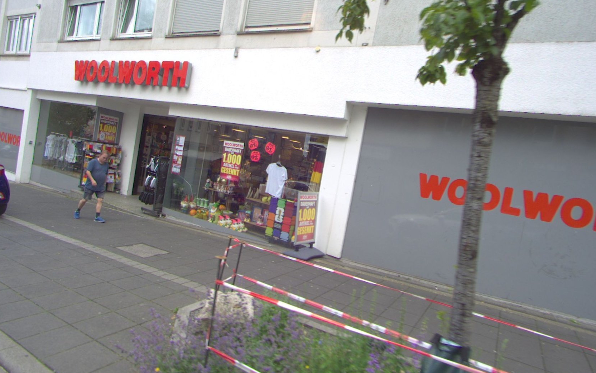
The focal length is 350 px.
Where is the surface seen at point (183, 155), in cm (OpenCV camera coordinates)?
(-293, -78, 905)

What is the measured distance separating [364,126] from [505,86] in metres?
4.51

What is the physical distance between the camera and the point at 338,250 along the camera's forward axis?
6609 millimetres

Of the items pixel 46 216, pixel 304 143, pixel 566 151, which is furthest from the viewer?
pixel 304 143

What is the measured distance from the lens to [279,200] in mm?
7373

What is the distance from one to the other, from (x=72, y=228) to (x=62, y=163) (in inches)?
340

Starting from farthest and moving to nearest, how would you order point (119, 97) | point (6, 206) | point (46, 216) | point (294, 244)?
point (119, 97), point (46, 216), point (6, 206), point (294, 244)

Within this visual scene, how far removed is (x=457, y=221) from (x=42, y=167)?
1387 centimetres

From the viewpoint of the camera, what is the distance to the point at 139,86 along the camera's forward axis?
9.30 meters

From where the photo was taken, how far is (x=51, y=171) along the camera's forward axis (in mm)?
12055

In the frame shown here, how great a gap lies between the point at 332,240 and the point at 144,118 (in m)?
7.94

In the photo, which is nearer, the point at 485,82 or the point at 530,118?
the point at 485,82

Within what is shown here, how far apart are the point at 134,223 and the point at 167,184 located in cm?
156

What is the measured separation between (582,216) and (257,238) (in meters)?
5.58

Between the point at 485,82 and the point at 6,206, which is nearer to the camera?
the point at 485,82

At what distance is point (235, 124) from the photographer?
8.04 meters

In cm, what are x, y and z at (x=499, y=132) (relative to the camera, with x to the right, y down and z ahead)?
(113, -29, 201)

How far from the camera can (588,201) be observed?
482 centimetres

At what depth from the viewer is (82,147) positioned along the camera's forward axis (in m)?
12.0

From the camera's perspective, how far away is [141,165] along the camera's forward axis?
38.9ft

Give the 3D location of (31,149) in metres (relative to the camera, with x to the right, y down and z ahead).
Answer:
(-9.64, -1.30, 12.70)

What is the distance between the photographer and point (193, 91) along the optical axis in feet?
27.2

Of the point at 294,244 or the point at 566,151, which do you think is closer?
the point at 566,151
